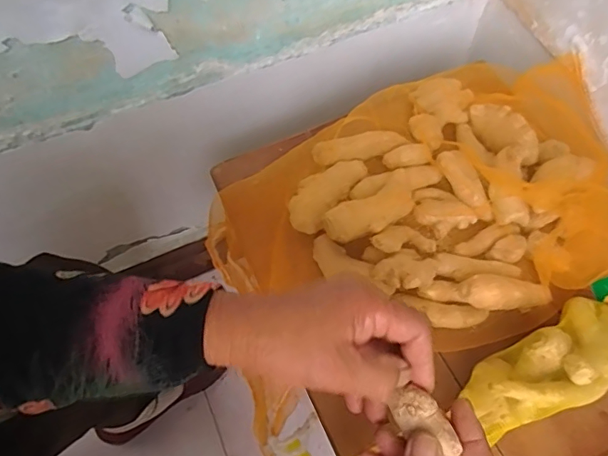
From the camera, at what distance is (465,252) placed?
0.444m

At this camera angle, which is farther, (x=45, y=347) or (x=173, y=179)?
(x=173, y=179)

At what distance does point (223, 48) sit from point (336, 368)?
14.92 inches

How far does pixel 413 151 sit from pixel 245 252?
0.192m

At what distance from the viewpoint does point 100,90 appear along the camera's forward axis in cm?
49.1

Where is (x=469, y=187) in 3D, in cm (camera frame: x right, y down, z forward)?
(15.4, -3.7, 45.0)

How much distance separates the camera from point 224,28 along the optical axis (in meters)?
0.488

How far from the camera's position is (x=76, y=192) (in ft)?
1.944

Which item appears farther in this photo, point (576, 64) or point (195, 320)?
point (576, 64)

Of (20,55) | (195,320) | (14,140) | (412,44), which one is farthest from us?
(412,44)

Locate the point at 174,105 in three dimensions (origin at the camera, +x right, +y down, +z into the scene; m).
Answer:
(-0.146, -0.139, 0.548)

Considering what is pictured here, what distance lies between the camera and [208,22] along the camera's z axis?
0.474 m

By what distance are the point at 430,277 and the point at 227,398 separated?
48.5cm

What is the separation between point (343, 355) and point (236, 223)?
239 mm

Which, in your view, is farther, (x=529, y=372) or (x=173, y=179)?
(x=173, y=179)

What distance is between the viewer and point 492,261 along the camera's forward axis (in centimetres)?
43.5

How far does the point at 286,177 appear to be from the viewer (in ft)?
1.593

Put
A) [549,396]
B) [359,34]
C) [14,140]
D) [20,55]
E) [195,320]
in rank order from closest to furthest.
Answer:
[195,320], [549,396], [20,55], [14,140], [359,34]

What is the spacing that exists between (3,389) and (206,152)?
0.413 m

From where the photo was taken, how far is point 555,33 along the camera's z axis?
542 mm

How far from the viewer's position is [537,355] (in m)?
0.363

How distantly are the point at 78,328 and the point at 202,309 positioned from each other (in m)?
0.071

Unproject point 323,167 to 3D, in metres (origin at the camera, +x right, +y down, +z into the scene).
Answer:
(0.019, -0.062, 0.488)
